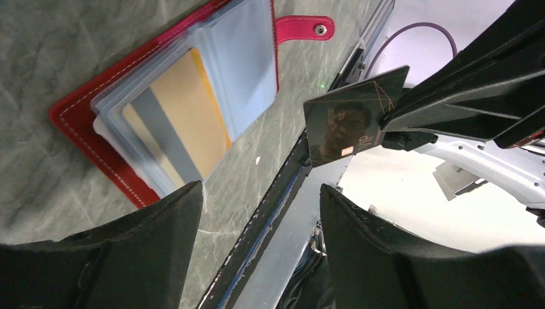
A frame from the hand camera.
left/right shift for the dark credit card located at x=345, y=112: 1.8 inches to the right.
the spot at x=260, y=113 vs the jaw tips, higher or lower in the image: Higher.
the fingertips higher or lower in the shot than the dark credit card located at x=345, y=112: Lower.
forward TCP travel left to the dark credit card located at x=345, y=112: 1.4 inches.
